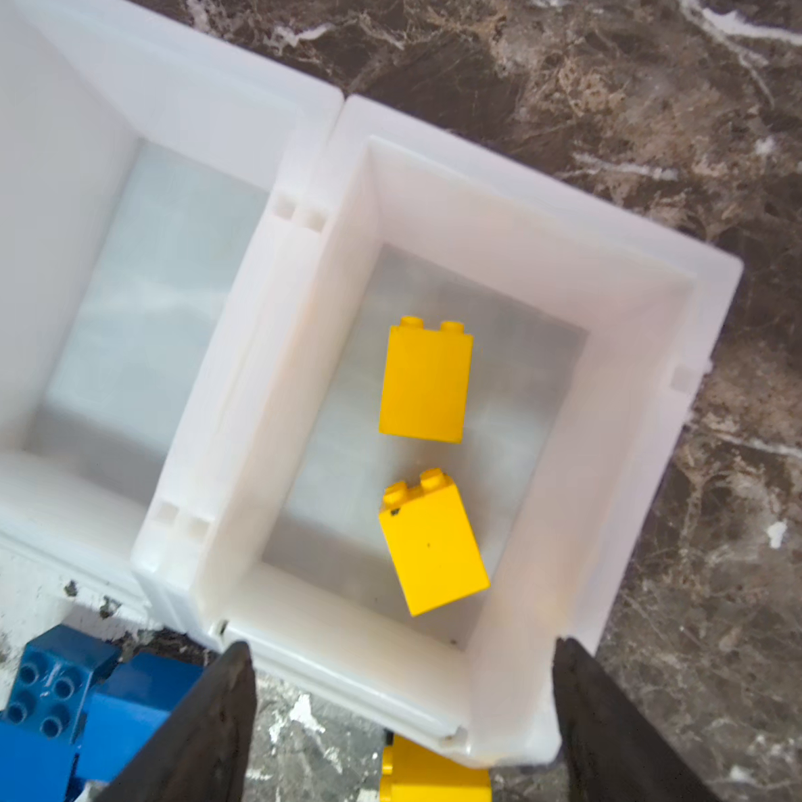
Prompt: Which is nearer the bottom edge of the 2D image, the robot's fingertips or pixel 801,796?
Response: pixel 801,796

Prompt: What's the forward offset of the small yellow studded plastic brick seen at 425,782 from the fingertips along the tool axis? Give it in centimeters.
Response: around 3.4 centimeters

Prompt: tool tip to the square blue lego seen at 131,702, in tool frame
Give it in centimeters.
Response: 10.4 centimeters left; 9.0 centimeters down; 5.0 centimeters forward

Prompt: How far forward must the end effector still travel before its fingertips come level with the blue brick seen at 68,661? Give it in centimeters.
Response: around 6.7 centimeters

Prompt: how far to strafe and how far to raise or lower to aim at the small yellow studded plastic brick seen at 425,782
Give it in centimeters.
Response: 1.0 centimeters right; 11.2 centimeters down

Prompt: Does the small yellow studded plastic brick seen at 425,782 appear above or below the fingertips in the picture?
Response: below

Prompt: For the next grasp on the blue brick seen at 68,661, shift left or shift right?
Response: left

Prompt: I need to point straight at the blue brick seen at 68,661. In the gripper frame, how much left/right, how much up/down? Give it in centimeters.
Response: 13.9 centimeters left; 8.9 centimeters down

